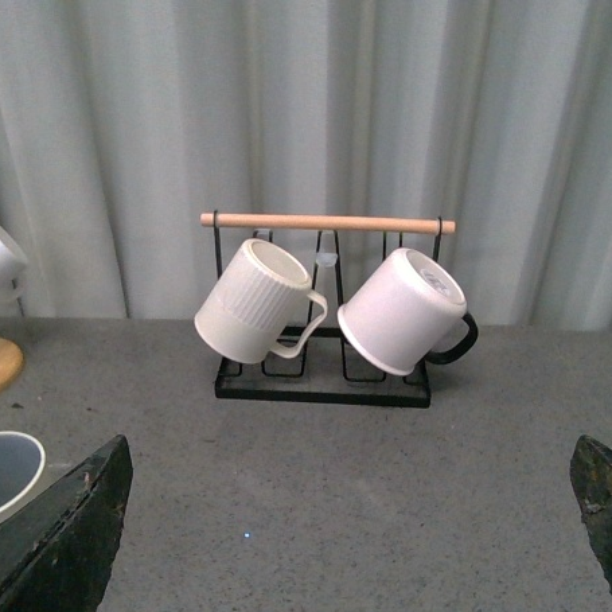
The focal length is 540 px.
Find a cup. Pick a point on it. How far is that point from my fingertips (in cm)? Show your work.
Where the fingertips would meet: at (338, 449), depth ≈ 10.0 cm
Cup: at (244, 316), depth ≈ 49.2 cm
Forward = object depth - fingertip depth = 49.2 - 10.0 = 39.2 cm
Right of the fingertips ≈ -5.6 cm
Down from the fingertips ≈ -3.4 cm
Distance = √(forward² + right² + down²) = √(39.2² + (-5.6)² + (-3.4)²) = 39.7 cm
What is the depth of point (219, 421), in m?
0.53
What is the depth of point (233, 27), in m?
0.54
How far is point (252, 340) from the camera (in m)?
0.51
